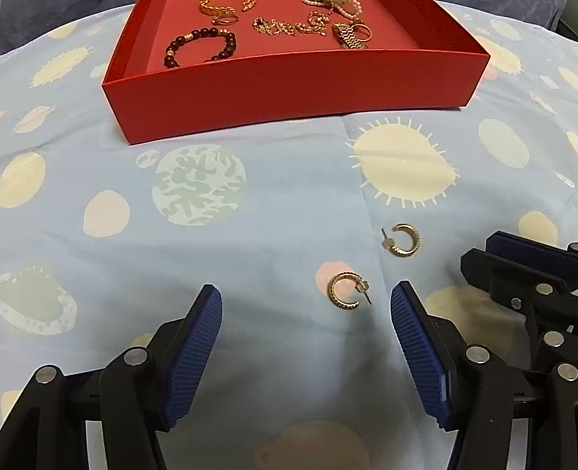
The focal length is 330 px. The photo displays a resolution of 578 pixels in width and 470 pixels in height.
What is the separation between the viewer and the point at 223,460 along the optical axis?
0.113 meters

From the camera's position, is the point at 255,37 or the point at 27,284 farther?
the point at 255,37

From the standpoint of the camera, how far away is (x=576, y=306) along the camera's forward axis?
8.4 cm

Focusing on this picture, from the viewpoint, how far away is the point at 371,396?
128 millimetres

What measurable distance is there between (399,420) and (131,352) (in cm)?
11.1

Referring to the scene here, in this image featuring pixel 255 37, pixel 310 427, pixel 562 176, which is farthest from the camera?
pixel 255 37

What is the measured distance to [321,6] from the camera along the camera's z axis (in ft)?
0.898

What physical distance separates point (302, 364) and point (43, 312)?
0.134 meters

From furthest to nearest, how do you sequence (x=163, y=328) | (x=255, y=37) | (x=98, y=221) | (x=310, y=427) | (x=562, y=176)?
1. (x=255, y=37)
2. (x=562, y=176)
3. (x=98, y=221)
4. (x=310, y=427)
5. (x=163, y=328)

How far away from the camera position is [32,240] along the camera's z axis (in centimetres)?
15.1

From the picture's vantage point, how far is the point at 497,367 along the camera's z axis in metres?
0.067

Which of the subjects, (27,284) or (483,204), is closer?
(27,284)

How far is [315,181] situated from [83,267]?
13.3 centimetres

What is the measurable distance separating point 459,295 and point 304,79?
5.58 inches

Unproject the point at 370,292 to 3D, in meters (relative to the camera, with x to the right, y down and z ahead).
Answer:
(0.038, 0.027, 0.150)

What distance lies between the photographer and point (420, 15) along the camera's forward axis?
224 mm

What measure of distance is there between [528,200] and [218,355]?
0.208 m

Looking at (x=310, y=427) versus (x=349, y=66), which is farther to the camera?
(x=349, y=66)

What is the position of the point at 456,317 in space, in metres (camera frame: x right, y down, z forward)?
(0.081, 0.042, 0.144)

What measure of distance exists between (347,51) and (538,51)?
0.348 meters

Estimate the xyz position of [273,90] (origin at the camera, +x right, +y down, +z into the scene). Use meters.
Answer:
(-0.009, -0.080, 0.172)

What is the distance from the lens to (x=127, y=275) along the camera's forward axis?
0.148 metres

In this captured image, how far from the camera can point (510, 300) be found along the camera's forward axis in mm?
114
